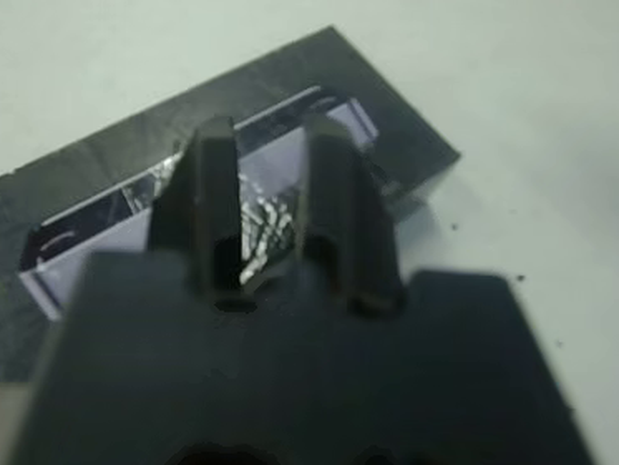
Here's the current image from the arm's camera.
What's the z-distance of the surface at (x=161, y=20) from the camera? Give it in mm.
about 166 millimetres

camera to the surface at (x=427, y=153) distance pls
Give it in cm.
about 13.3 centimetres

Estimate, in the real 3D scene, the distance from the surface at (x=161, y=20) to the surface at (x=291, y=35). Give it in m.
about 0.048 metres

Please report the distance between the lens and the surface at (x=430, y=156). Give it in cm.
about 13.3 centimetres

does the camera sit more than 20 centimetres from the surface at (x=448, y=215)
no

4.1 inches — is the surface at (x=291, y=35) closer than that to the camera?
no

